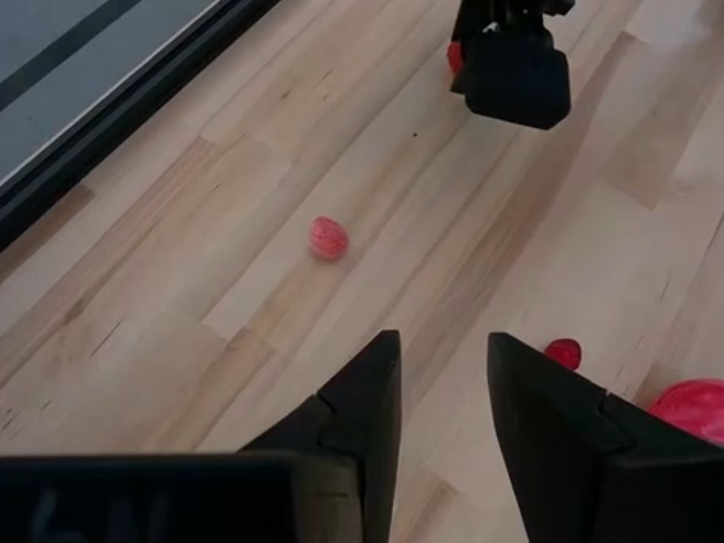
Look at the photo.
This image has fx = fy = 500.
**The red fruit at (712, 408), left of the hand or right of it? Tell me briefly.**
Right, I think.

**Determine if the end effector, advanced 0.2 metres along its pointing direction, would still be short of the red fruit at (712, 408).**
nope

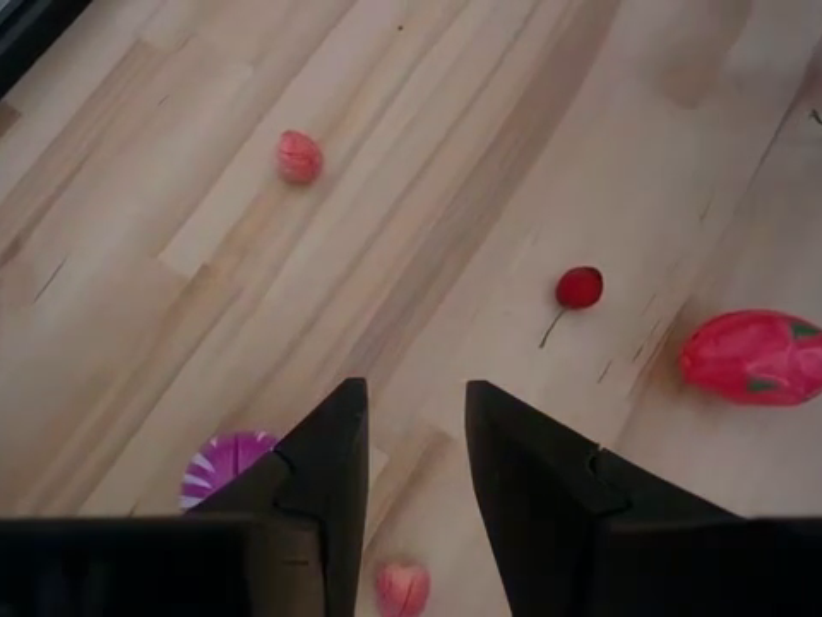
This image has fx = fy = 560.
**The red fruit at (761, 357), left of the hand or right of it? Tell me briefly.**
Right, I think.

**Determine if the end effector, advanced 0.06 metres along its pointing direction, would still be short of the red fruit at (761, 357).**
yep

